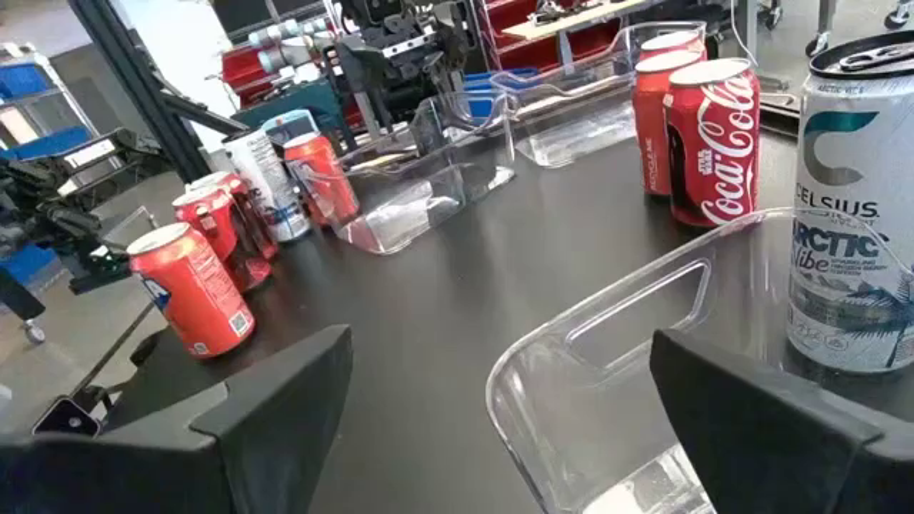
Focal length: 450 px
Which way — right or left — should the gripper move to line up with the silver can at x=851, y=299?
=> right
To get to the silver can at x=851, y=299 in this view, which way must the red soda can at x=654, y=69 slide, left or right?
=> right
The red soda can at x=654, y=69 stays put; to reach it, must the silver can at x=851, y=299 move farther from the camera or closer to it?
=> farther
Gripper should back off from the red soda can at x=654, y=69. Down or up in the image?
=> down
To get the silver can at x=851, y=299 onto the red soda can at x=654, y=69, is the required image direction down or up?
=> up
